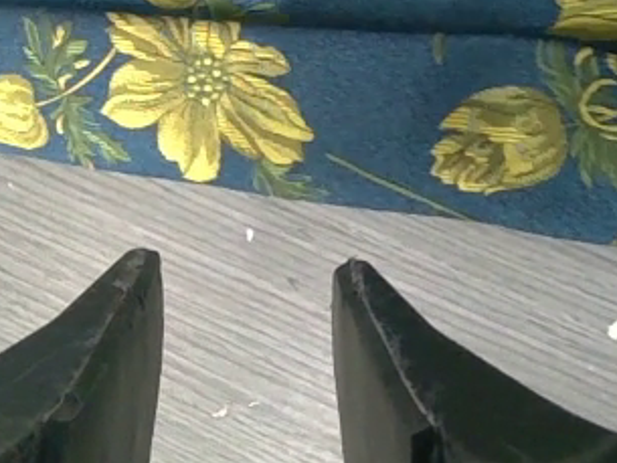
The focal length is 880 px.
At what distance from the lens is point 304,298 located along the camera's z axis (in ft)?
0.665

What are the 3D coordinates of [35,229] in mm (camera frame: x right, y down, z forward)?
(-69, -1, 219)

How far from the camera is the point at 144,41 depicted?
16.5 centimetres

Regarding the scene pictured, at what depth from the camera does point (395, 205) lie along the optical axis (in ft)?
0.552

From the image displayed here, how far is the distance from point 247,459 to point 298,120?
0.360 feet

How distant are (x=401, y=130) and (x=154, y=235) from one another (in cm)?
7.5

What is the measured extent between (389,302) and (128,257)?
0.049m

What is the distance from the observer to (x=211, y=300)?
0.212 metres

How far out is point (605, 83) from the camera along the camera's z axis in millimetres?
144

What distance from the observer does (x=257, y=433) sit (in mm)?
229

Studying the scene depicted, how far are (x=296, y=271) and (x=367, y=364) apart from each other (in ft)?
0.323

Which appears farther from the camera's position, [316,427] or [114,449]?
[316,427]

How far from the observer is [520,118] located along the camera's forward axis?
5.96 inches

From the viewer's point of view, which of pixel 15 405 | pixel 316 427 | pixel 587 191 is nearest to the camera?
pixel 15 405

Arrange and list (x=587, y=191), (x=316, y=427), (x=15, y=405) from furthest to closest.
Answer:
(x=316, y=427), (x=587, y=191), (x=15, y=405)

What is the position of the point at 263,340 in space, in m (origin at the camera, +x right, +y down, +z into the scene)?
(-0.011, 0.026, 0.213)

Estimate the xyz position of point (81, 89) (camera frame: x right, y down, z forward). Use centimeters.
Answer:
(-4.6, -2.9, 17.5)

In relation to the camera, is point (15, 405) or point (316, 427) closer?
point (15, 405)

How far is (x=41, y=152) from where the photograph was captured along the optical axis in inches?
7.38

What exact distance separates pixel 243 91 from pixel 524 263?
67 millimetres

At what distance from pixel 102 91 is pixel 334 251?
0.061 meters

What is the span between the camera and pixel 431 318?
194 mm
